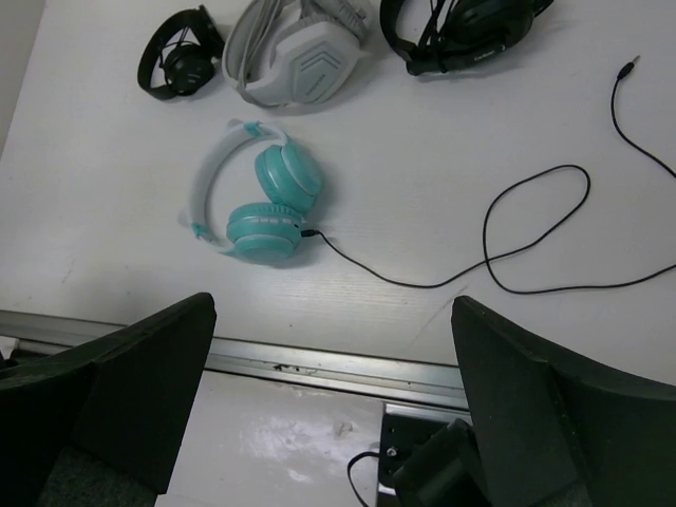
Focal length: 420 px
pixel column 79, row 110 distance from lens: 29.1 inches.
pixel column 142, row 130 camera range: 26.3 inches.
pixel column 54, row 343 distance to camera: 24.9 inches.
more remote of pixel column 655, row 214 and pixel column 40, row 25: Pixel column 40, row 25.
